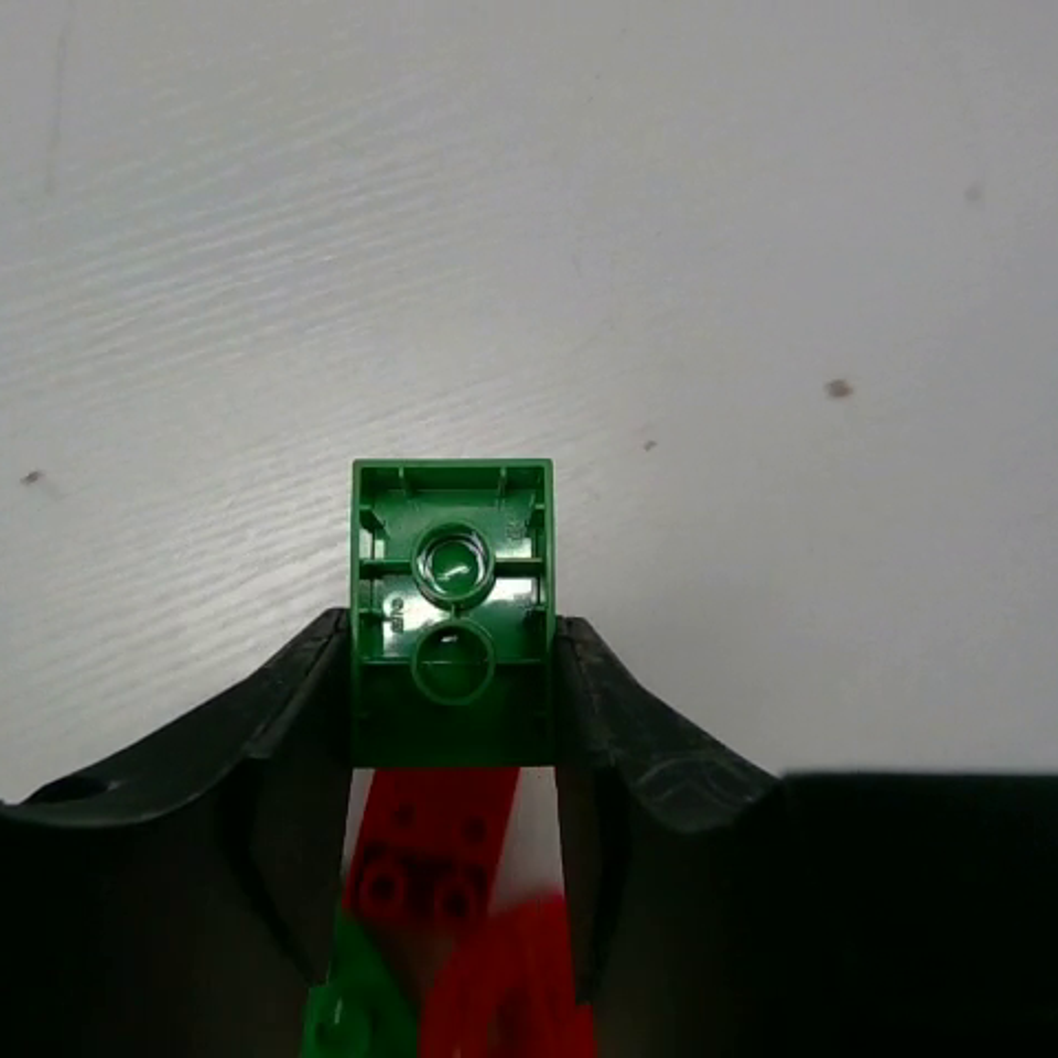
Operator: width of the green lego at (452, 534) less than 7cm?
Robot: yes
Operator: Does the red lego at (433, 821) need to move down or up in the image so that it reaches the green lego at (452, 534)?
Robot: up
